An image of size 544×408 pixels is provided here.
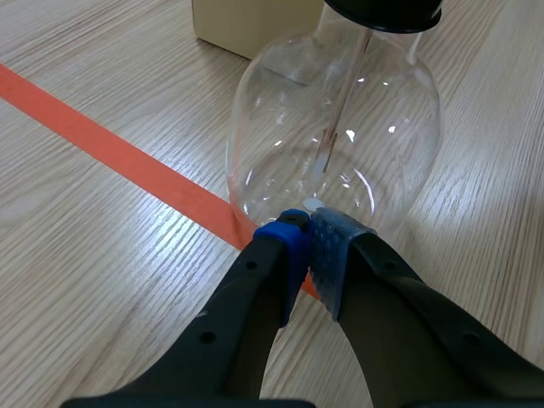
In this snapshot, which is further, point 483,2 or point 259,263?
point 483,2

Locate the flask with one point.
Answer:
(334,137)

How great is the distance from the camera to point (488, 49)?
32.0 cm

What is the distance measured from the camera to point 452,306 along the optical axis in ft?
0.24

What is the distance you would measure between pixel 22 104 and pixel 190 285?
0.16m

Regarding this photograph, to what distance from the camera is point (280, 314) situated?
0.11 metres

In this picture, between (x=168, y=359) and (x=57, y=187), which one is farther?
(x=57, y=187)

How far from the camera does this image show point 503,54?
317 millimetres

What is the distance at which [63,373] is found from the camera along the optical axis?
0.15 m

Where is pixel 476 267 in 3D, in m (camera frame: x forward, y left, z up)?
(0.197, -0.111, -0.035)

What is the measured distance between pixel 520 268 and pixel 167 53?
0.27 m

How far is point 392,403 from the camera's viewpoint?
0.08 metres

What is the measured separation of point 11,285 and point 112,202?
59 mm

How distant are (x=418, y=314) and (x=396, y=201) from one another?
0.15 m

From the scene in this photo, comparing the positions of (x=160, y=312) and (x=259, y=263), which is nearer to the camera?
(x=259, y=263)

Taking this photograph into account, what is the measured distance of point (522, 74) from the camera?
30.4 cm

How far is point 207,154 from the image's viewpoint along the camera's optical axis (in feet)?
0.73

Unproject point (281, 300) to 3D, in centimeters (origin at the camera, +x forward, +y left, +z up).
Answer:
(10.7, -0.3, -2.8)
